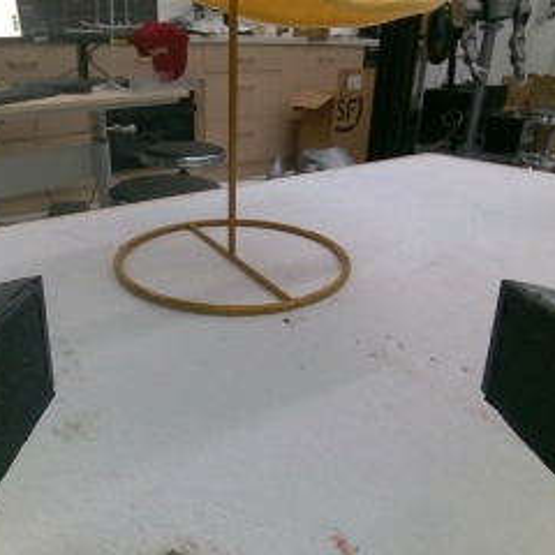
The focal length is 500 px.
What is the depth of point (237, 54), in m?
0.296
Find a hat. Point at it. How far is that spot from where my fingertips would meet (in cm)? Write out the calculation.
Where the fingertips would meet: pixel (260, 310), depth ≈ 11.4 cm
Hat: pixel (160, 40), depth ≈ 164.5 cm
Ahead = object depth - fingertip depth = 164.5 - 11.4 = 153.1 cm
Right of the fingertips ≈ -19.7 cm
Down from the fingertips ≈ -78.7 cm
Straight-line distance = √(ahead² + right² + down²) = √(153.1² + (-19.7)² + (-78.7)²) = 173.3 cm
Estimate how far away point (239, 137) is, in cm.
295.9
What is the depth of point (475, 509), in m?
0.160
